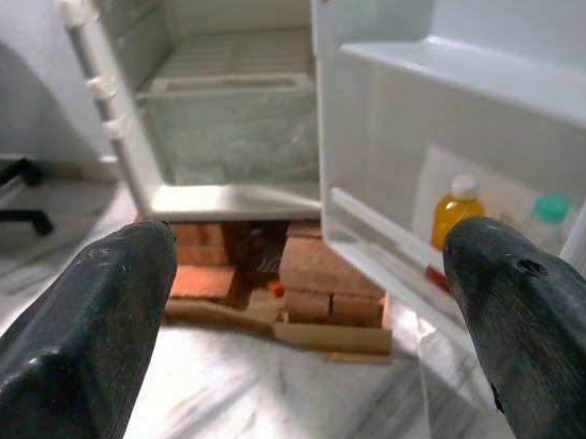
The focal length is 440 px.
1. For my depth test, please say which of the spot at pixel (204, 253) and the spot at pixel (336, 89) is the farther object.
That would be the spot at pixel (204, 253).
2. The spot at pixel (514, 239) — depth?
7.7 centimetres, roughly.
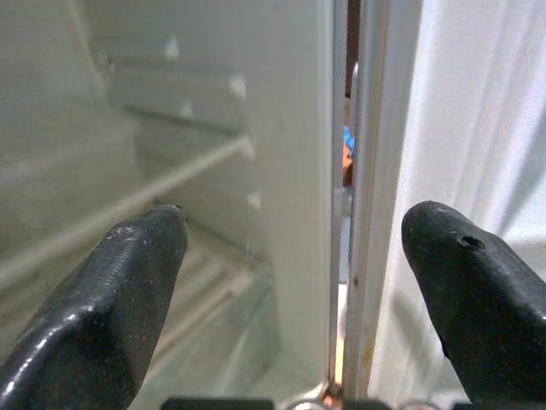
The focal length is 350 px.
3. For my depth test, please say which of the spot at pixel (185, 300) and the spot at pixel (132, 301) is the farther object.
That would be the spot at pixel (185, 300).
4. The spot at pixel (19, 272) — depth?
23.8 centimetres, roughly.
